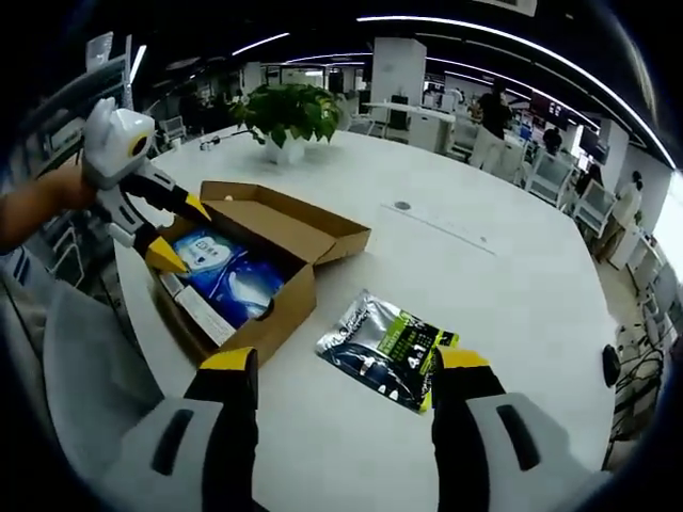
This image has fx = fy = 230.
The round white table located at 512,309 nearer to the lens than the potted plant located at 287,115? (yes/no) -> yes
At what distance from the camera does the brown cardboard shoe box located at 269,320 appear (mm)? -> 219 millimeters
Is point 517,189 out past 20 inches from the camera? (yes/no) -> yes
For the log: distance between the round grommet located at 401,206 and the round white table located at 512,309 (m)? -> 0.344 meters
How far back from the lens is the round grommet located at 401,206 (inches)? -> 20.6 inches
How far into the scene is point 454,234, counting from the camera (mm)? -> 451 millimeters
